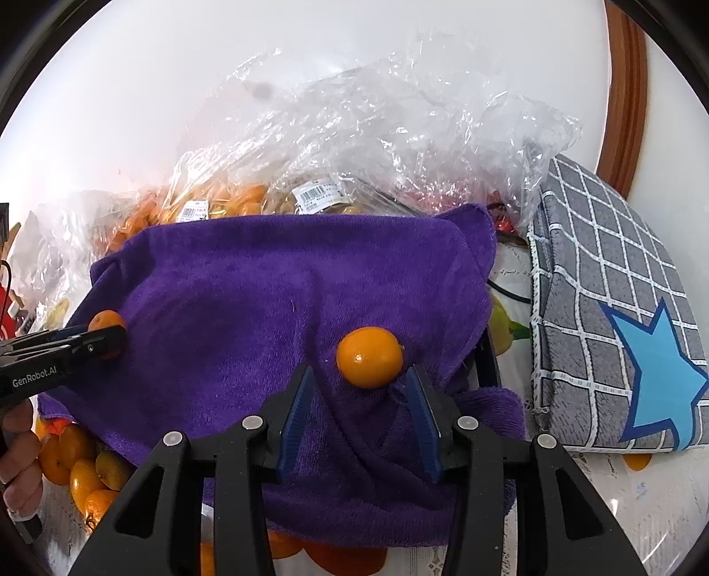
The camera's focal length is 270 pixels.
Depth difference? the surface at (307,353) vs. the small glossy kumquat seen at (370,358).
0.029m

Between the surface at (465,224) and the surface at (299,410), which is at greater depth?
the surface at (465,224)

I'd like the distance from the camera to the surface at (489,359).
0.124m

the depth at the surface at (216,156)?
0.281m

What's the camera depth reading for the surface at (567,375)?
0.119m

